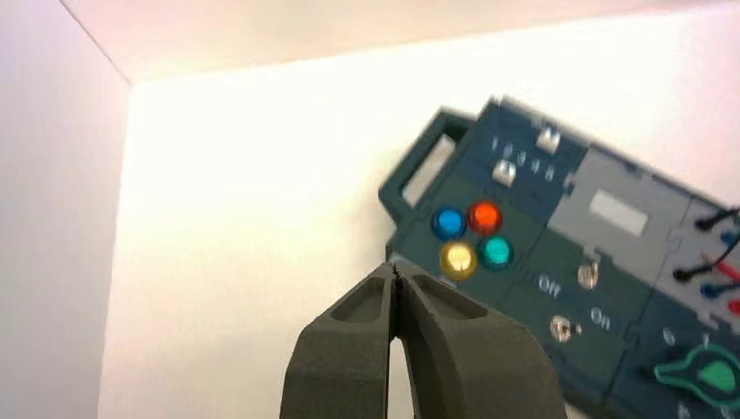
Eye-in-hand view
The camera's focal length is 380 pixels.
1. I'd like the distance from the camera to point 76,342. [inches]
14in
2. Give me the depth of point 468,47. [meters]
0.52m
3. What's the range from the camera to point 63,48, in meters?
0.40m
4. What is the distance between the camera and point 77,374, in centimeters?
36cm
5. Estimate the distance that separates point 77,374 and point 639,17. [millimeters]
801mm
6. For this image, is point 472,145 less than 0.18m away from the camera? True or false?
false
